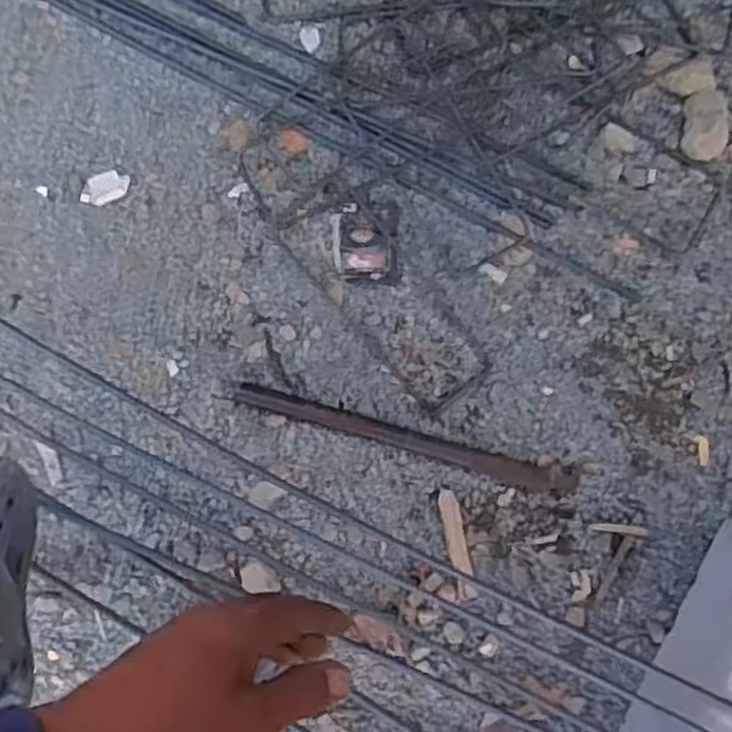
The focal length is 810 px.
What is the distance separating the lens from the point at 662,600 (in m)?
1.10

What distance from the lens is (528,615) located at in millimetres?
1094

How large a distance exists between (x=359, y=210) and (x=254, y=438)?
0.35m

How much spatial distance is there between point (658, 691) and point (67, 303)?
938 millimetres

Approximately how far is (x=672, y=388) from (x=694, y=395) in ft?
0.11

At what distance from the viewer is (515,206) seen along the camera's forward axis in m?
1.13

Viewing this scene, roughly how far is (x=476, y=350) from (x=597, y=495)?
260 millimetres

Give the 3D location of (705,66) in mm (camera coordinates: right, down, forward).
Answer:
(475, -420, 1154)

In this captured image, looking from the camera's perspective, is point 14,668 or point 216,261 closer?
point 14,668

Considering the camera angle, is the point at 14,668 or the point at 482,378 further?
the point at 482,378

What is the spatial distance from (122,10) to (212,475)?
66.3cm

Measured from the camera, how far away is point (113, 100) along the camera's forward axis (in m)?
1.13

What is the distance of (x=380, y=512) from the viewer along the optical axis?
1.11 m

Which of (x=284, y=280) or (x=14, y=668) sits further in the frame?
(x=284, y=280)

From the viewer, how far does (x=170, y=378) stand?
110.7 cm

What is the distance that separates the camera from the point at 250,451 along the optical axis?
1106 mm

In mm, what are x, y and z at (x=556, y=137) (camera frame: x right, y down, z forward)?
(263, -315, 1137)

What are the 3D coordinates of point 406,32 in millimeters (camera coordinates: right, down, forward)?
(56, -465, 1148)

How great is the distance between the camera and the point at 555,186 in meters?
1.14

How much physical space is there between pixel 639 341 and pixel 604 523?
0.26 m

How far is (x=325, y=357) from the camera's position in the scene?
1.12 m
